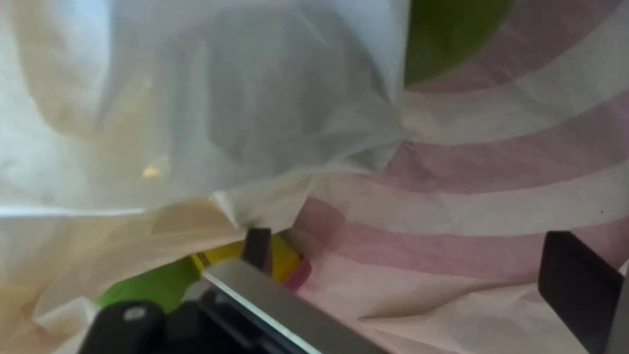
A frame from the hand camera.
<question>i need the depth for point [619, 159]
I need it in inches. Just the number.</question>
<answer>7.0</answer>
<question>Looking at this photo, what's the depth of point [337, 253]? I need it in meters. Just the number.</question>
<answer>0.255</answer>
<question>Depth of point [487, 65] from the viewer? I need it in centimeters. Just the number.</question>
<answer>17.9</answer>
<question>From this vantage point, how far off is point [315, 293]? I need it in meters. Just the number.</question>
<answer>0.278</answer>
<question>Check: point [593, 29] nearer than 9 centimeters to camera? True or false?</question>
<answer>False.</answer>
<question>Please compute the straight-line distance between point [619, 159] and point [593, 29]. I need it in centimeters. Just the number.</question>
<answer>4.8</answer>
